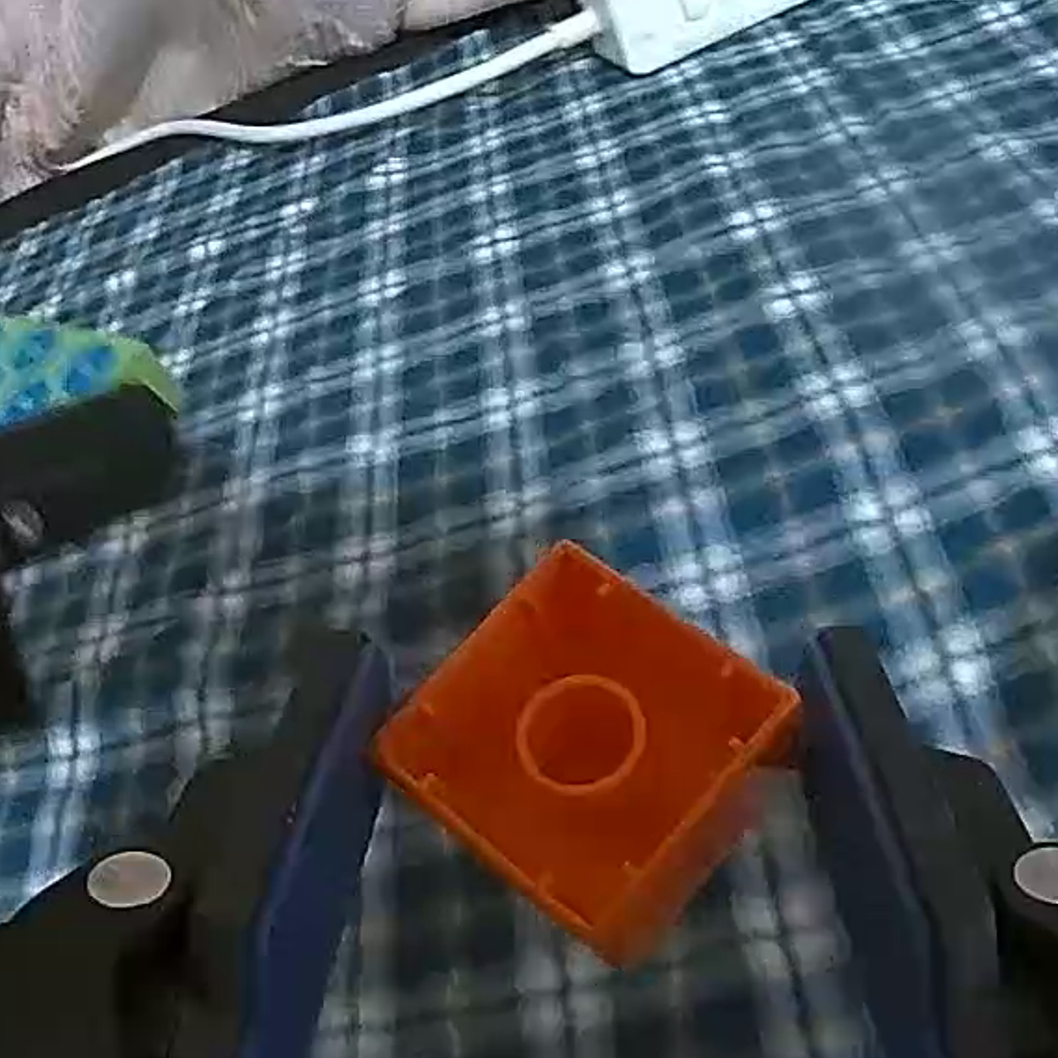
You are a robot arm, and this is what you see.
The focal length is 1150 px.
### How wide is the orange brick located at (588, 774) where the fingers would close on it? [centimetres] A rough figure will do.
3

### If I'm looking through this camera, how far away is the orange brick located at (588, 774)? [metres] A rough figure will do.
0.11

